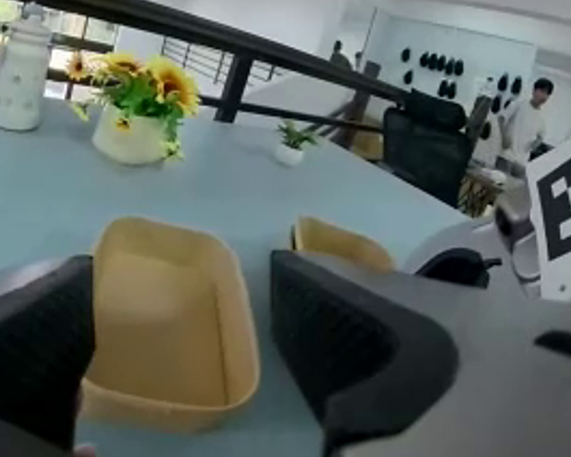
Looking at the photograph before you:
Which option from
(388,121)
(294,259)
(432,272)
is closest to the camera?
(294,259)

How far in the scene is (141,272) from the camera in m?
0.277

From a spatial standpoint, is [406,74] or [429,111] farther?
[406,74]

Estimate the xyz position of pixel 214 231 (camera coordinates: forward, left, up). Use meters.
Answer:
(0.396, 0.083, -0.006)

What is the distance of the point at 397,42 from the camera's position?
5164mm

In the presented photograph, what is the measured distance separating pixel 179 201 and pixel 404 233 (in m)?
0.407

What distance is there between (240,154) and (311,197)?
179 mm

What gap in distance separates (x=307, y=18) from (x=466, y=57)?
259.6 centimetres

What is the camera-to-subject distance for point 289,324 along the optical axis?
0.324 feet

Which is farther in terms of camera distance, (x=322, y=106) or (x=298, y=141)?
(x=322, y=106)

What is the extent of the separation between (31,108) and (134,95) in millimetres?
166

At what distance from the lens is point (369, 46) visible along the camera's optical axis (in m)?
5.191

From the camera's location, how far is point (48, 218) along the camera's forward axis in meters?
0.273

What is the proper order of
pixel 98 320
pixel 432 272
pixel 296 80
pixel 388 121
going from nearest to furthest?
1. pixel 98 320
2. pixel 432 272
3. pixel 388 121
4. pixel 296 80

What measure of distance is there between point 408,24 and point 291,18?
6.857 ft

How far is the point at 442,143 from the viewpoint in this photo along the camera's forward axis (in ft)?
5.741

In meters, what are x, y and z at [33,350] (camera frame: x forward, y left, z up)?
(0.067, 0.056, -0.034)

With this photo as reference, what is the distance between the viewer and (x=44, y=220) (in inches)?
10.55

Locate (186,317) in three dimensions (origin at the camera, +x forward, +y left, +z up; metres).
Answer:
(0.265, 0.074, -0.074)

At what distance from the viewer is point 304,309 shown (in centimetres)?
9.0

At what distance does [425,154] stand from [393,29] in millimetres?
4665

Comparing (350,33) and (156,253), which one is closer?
(156,253)

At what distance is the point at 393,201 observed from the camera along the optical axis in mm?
777
